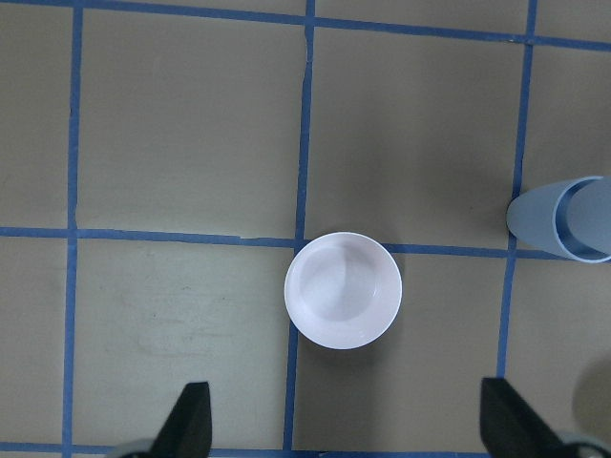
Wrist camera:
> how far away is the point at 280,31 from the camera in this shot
47.0 cm
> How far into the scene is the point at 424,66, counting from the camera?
48.1 cm
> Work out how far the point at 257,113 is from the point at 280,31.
8.9 cm
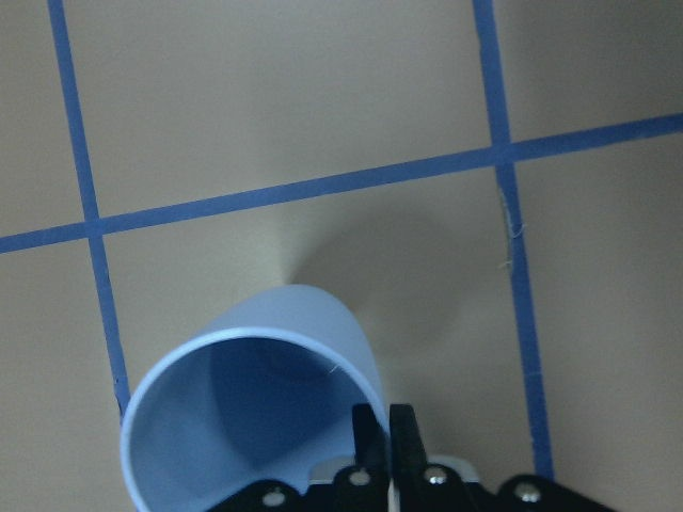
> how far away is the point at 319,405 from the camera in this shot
24.6 cm
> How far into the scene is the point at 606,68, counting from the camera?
24.5 cm
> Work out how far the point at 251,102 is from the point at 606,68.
18.4 cm
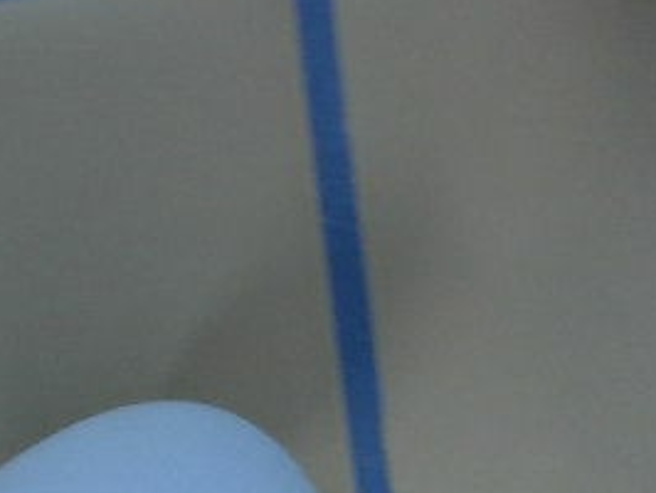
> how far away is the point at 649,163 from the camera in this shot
30.1 cm
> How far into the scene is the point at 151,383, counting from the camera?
28.6 cm
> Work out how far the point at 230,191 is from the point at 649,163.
10.8 cm
